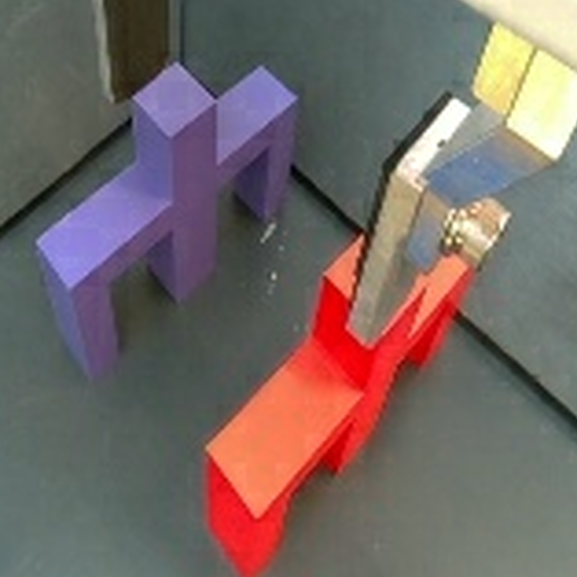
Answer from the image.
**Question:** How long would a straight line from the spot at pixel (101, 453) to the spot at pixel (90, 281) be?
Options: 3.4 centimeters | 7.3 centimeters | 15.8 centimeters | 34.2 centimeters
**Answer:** 7.3 centimeters

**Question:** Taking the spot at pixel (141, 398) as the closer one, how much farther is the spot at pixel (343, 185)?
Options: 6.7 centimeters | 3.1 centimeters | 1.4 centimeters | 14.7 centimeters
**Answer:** 6.7 centimeters

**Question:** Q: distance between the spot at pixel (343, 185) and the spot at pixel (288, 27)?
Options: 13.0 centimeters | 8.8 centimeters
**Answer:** 8.8 centimeters

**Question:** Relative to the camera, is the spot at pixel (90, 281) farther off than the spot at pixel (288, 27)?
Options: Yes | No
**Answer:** No

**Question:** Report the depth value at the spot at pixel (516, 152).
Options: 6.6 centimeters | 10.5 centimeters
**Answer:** 10.5 centimeters

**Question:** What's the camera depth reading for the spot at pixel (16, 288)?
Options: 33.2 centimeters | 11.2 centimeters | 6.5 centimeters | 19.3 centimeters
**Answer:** 33.2 centimeters

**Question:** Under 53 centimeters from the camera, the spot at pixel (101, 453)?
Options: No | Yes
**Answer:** Yes

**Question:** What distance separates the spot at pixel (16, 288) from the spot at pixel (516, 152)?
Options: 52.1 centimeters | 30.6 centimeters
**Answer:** 30.6 centimeters

